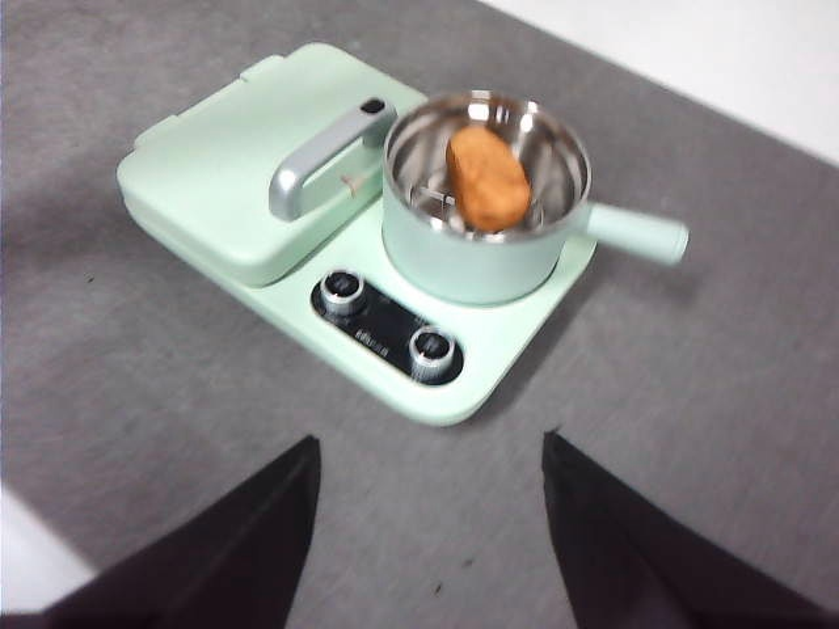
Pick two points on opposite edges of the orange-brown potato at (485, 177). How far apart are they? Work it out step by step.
Real size ≈ 5.6 cm
Edge pixels: (451, 187), (522, 168)
Size in pixels = √((522 − 451)² + (187 − 168)²) = 73 px
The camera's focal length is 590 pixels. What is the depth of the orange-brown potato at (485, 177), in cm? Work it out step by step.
Distance from the camera = focal length × real size / size in pixels = 590 × 5.6 / 73 = 45.3 cm
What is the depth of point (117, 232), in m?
0.548
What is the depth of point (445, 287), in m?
0.456
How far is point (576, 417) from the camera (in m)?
0.485
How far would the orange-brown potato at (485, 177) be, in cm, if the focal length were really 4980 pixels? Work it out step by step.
Distance from the camera = focal length × real size / size in pixels = 4980 × 5.6 / 73 = 382.0 cm
